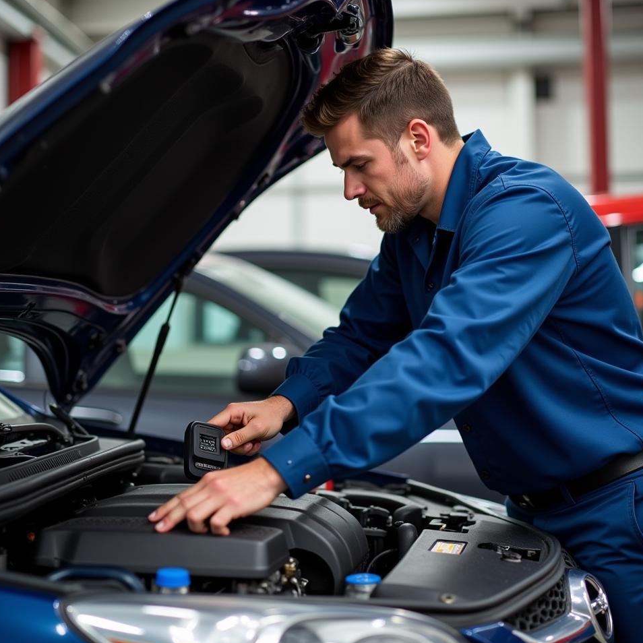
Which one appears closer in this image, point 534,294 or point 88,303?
point 534,294

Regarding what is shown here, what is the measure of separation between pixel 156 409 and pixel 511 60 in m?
10.5

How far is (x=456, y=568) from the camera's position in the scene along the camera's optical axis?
149cm

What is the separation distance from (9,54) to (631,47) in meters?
8.15

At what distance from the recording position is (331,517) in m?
1.69

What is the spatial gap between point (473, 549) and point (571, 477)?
0.26 metres

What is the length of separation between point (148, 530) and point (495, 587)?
579 millimetres

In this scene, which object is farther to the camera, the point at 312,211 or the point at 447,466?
the point at 312,211

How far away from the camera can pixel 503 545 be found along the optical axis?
1.67 meters

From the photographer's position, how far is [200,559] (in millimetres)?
1428

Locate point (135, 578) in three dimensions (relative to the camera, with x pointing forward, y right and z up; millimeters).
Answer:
(1343, -283, -392)

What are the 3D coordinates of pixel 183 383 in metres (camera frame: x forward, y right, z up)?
(3.75, -0.59, -0.26)

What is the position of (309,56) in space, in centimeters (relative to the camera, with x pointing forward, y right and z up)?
(197, -3, 59)

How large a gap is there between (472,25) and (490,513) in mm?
12420

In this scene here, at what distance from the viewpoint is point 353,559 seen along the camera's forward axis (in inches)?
63.8

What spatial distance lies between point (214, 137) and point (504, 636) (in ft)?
4.32

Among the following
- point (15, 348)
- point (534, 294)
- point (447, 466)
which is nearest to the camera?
point (534, 294)

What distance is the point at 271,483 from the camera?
4.69 feet

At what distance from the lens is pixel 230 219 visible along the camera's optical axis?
2.38 meters

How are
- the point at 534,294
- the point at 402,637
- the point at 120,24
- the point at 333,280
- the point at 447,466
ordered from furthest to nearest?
the point at 120,24, the point at 333,280, the point at 447,466, the point at 534,294, the point at 402,637

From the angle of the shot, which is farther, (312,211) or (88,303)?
(312,211)

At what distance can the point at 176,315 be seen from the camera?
425 cm

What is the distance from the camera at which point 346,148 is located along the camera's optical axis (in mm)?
1826
